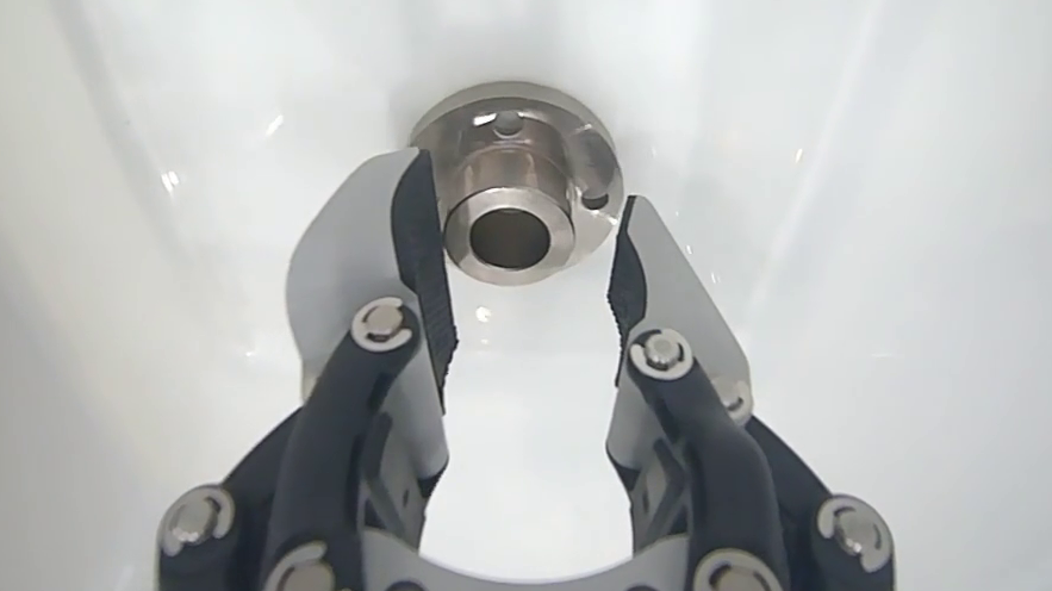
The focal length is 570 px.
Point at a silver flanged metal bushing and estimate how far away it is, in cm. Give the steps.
Position in the image: (511, 184)
Opposite edges: (492, 84), (554, 274)
Span in the image = √((554 - 492)² + (274 - 84)²) = 200 px
True span ≈ 4.6 cm
Depth = focal length · true span / span in the image = 570 · 4.6 / 200 = 13.1 cm
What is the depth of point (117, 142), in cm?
14.0
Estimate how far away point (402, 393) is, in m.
0.085
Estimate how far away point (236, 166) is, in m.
0.145
